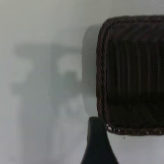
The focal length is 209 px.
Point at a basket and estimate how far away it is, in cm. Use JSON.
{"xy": [131, 68], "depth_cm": 42.4}
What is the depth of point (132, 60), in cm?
42.3
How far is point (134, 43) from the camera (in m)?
0.421
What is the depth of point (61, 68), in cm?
43.6
